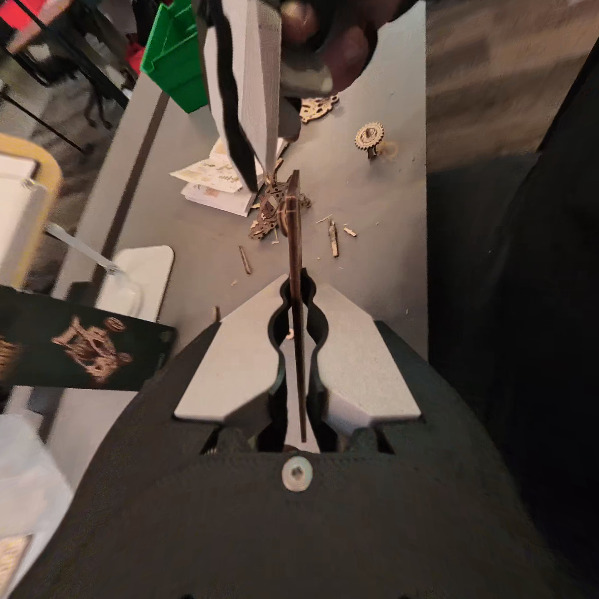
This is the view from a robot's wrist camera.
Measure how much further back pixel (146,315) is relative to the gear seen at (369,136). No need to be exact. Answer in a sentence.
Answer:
Pixel (146,315) sits deeper in the scene than the gear seen at (369,136), by 11 centimetres.
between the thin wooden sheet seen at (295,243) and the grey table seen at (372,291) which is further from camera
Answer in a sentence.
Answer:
Between the grey table seen at (372,291) and the thin wooden sheet seen at (295,243), the one that lies farther from the camera is the grey table.
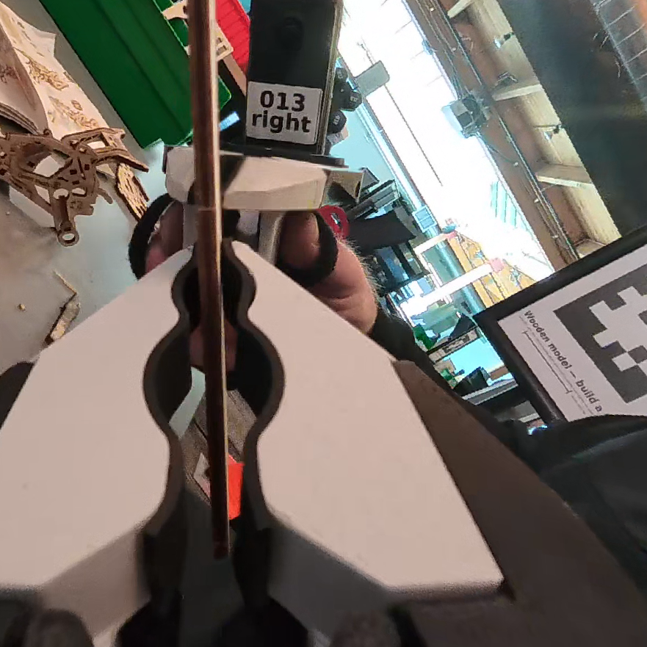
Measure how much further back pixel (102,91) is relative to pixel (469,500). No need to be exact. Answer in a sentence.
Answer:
Pixel (102,91) sits deeper in the scene than pixel (469,500), by 53 centimetres.
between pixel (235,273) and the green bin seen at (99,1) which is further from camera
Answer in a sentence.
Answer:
Between the green bin seen at (99,1) and pixel (235,273), the one that lies farther from the camera is the green bin seen at (99,1).
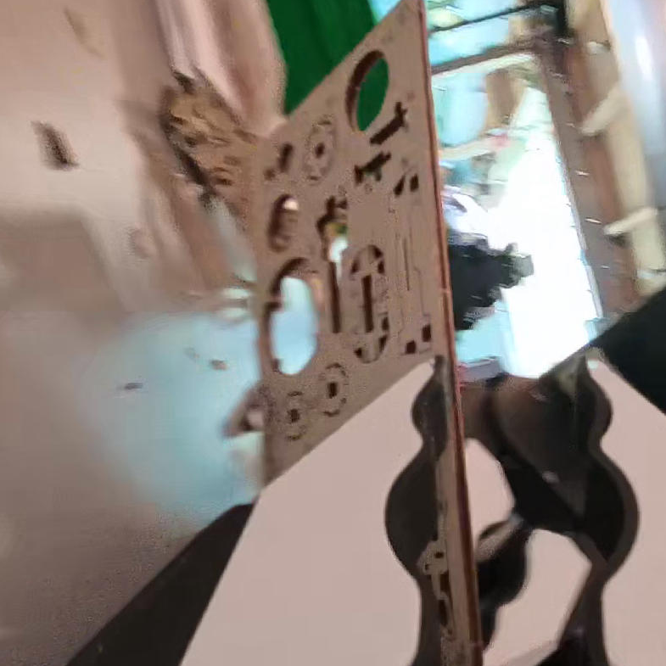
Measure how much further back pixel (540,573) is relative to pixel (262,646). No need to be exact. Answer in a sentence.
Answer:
Pixel (540,573) sits deeper in the scene than pixel (262,646), by 13 centimetres.
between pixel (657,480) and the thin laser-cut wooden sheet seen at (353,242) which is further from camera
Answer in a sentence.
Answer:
Between the thin laser-cut wooden sheet seen at (353,242) and pixel (657,480), the one that lies farther from the camera is the thin laser-cut wooden sheet seen at (353,242).
